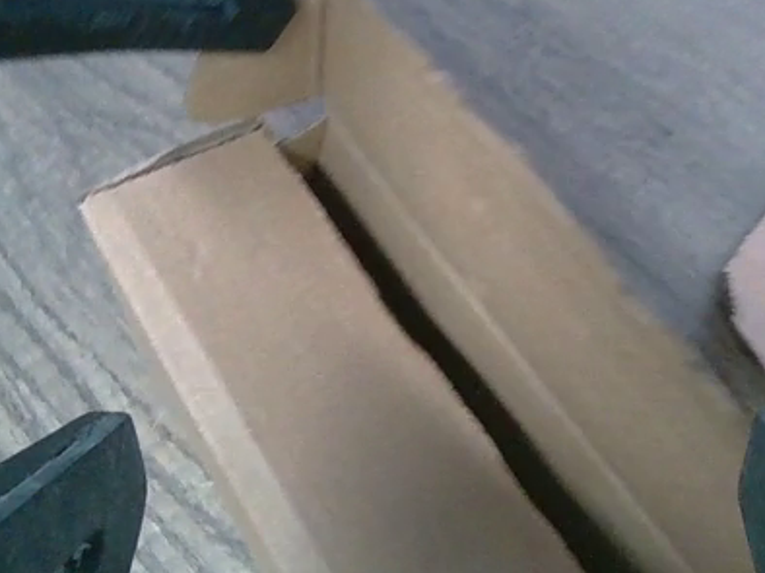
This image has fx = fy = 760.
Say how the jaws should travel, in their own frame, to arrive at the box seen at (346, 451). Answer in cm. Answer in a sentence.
Go 1.9cm to the left, 4.2cm down and 4.3cm forward.
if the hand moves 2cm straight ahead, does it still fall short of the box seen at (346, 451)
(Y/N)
Y.
